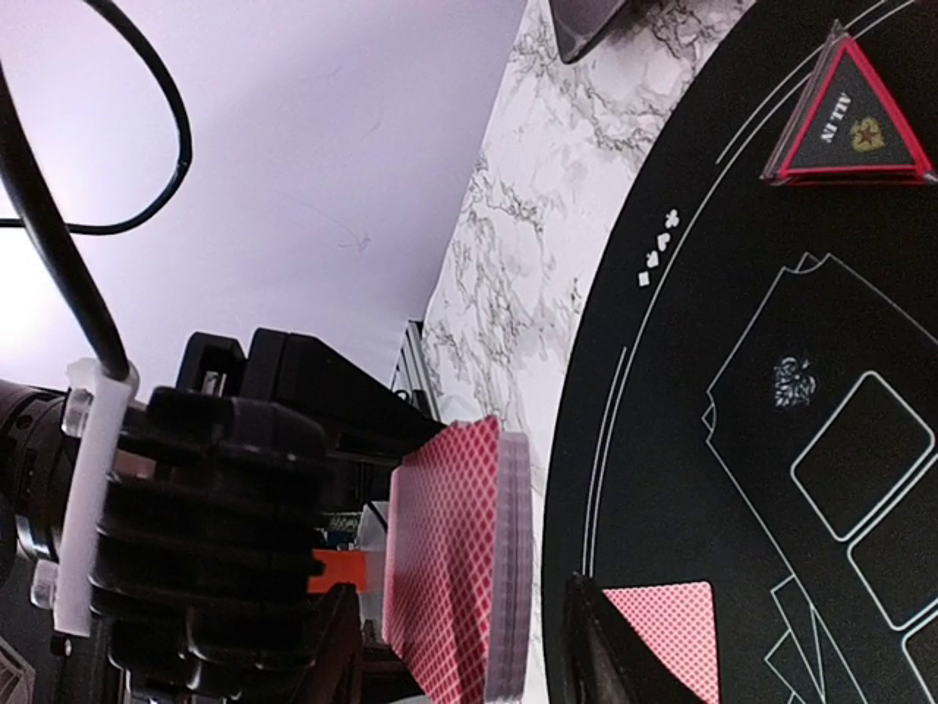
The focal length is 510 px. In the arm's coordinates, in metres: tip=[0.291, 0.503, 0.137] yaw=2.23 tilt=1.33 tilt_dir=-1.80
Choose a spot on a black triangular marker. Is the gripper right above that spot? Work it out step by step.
Black triangular marker: at (847, 132)
Spot straight below the gripper: (470, 603)
Gap right in the image ~ 0.068 m
Gap up in the image ~ 0.122 m
Image right, in the arm's axes = (cos(yaw), sin(yaw)) = (cos(2.23), sin(2.23)) = (-0.612, 0.790)
Image up, in the arm's axes = (-sin(yaw), cos(yaw)) = (-0.790, -0.612)
Move = gap right * image right + gap up * image up = 0.068 * (-0.612, 0.790) + 0.122 * (-0.790, -0.612) = (-0.138, -0.021) m
New position = tip + move = (0.291, 0.503) + (-0.138, -0.021) = (0.153, 0.482) m
Distance to move = sqrt((-0.138)**2 + (-0.021)**2) = 0.140 m
Lined up (within 0.02 m)? 0.140 >= 0.02, so no
